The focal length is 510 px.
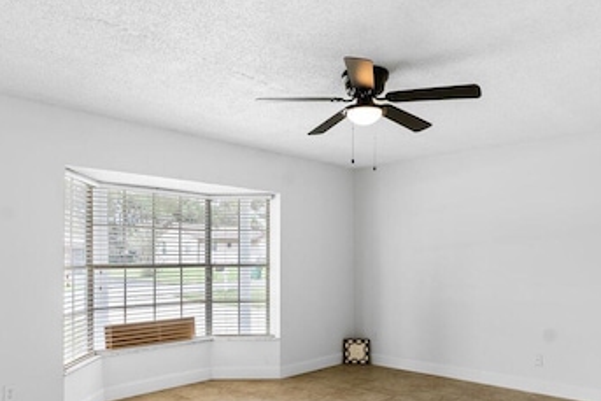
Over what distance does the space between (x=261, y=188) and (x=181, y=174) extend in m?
1.11

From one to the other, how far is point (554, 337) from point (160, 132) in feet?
14.9

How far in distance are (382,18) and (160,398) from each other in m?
4.08

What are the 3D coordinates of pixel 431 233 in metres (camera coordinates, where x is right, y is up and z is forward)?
(1.60, -0.43, 6.32)

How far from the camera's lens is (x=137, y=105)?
422cm

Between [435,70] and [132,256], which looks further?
[132,256]

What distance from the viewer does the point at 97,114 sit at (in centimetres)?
445

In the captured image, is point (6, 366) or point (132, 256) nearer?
point (6, 366)

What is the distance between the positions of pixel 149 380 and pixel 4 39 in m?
3.58

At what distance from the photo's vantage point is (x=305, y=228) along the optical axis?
636cm

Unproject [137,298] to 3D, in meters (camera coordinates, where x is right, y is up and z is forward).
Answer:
(-1.76, -1.06, 5.28)

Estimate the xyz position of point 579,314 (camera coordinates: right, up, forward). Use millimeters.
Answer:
(2799, -1168, 5163)

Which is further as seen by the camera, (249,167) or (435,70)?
(249,167)

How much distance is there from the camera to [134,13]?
2691 mm

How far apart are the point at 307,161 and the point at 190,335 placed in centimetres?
258

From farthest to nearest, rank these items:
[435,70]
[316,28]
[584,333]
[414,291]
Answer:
[414,291] > [584,333] > [435,70] > [316,28]

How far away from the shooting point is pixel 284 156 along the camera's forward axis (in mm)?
6175

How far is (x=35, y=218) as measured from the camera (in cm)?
396

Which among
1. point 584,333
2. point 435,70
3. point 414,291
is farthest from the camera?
point 414,291

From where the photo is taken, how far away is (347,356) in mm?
6615

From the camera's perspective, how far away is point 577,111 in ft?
14.9

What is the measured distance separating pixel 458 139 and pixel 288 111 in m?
2.12

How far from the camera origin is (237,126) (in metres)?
4.89
